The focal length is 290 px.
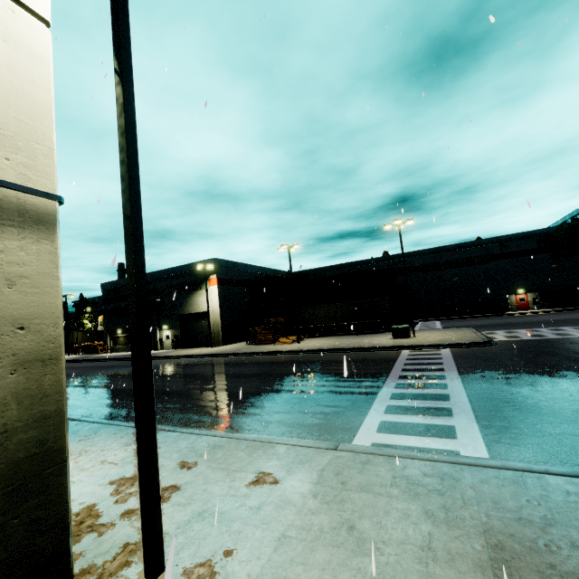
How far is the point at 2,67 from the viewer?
3.49 metres

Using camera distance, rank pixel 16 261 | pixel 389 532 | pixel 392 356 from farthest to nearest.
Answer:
pixel 392 356 → pixel 389 532 → pixel 16 261

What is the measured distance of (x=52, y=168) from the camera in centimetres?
383

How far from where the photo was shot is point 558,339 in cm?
1788

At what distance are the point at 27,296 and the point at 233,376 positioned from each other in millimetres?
14505

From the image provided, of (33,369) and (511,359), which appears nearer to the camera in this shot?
(33,369)

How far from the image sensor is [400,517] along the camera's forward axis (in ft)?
13.7

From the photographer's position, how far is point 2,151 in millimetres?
3383

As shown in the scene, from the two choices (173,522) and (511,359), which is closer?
(173,522)

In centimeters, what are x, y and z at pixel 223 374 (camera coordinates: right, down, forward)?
(-413, 532, 1822)

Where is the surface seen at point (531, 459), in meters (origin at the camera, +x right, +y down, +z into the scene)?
(4.77, 3.35, 5.71)

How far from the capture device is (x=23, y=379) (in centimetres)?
328

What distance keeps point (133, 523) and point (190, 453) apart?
2296 millimetres

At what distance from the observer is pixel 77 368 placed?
29.9 metres

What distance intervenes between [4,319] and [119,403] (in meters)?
12.6

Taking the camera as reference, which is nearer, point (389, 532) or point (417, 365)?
point (389, 532)

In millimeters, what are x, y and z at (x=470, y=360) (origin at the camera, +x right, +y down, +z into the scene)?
(9252, 3622, 14766)

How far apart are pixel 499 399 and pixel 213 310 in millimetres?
31094

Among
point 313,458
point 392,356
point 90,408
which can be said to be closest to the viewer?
point 313,458

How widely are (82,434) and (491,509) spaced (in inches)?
420

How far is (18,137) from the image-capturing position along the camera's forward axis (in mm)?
3543

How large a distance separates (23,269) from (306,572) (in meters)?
4.92

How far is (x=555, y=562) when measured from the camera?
3250 mm
